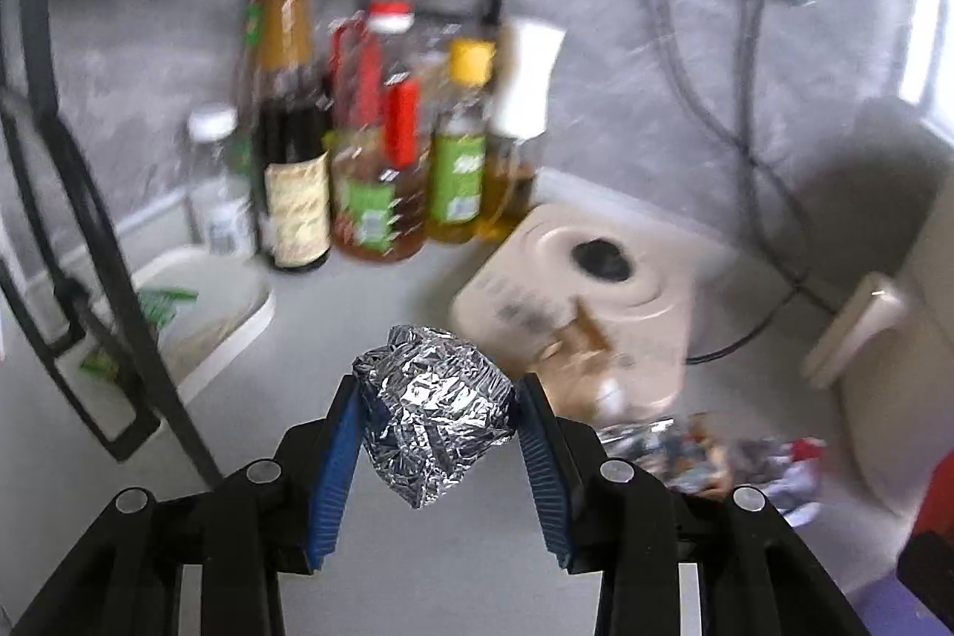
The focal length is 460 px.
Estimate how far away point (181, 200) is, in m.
0.36
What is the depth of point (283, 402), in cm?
27.1
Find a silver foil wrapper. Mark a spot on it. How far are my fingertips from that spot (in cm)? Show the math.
Where the fingertips would meet: at (435, 392), depth ≈ 13.1 cm
Silver foil wrapper: at (435, 398), depth ≈ 10.6 cm
Forward = object depth - fingertip depth = 10.6 - 13.1 = -2.5 cm
Right of the fingertips ≈ 0.0 cm
Down from the fingertips ≈ -0.5 cm
Total distance = √(forward² + right² + down²) = √((-2.5)² + 0.0² + (-0.5)²) = 2.5 cm
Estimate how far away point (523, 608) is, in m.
0.18
